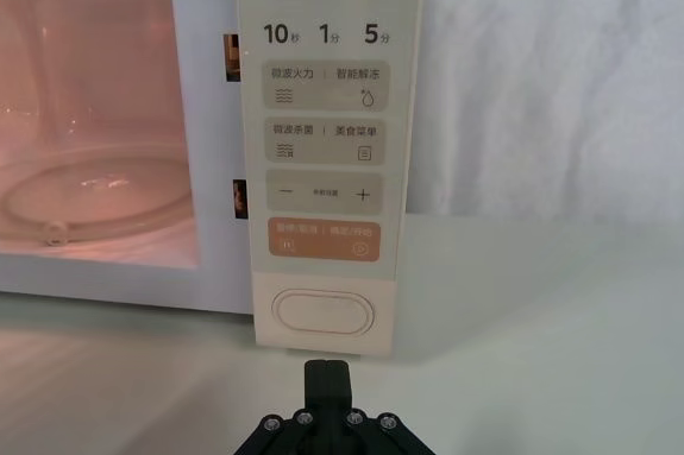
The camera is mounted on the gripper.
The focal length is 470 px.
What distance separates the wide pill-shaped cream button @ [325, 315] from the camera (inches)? 10.5 inches
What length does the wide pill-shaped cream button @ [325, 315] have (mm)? 58 millimeters
